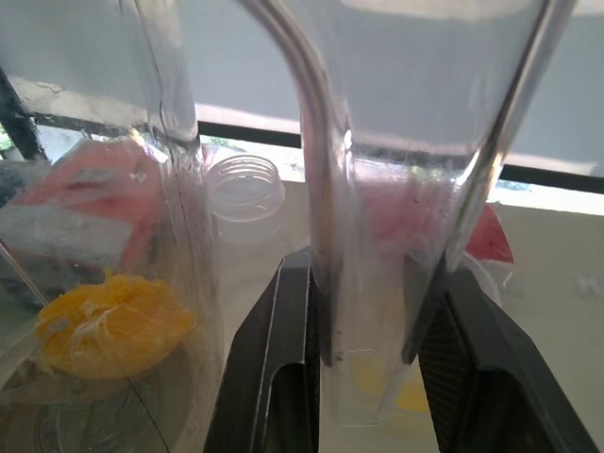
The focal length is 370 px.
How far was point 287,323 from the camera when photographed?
64mm

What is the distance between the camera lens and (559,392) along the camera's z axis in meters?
0.060

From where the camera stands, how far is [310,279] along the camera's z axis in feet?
0.246

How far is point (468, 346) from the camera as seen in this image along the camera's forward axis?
0.061 meters

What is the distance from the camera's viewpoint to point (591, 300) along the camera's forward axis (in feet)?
1.106

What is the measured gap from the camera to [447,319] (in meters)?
0.066

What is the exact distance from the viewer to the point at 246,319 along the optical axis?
0.067 metres

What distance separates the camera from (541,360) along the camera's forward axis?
0.062m
